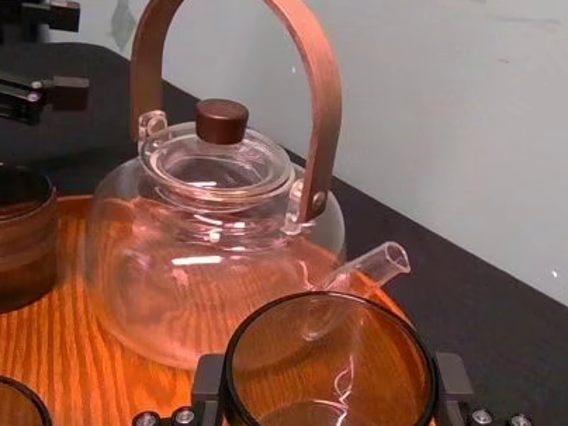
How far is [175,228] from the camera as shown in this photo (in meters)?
0.260

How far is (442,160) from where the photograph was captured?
43.2cm

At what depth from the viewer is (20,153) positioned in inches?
18.84

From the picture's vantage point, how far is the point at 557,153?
362 mm

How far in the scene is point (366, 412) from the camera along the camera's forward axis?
19.5 centimetres

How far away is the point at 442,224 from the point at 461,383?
29.3 centimetres

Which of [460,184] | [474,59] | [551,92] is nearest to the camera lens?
[551,92]

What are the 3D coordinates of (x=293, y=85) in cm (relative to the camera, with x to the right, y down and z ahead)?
(0.9, -12.5, 53.8)

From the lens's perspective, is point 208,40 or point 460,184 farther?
point 208,40

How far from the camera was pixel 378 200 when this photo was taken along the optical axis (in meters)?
0.489

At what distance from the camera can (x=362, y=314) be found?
0.191 meters

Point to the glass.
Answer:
(326,402)

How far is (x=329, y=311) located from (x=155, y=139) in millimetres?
145

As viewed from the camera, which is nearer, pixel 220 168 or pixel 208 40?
pixel 220 168

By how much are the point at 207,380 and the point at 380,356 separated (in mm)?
60

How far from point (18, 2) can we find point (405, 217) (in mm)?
316

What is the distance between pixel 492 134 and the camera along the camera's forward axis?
39.4 centimetres

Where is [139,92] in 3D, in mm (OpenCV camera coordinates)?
(-77, -65, 301)

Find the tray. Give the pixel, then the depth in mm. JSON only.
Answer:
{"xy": [97, 367], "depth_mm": 276}
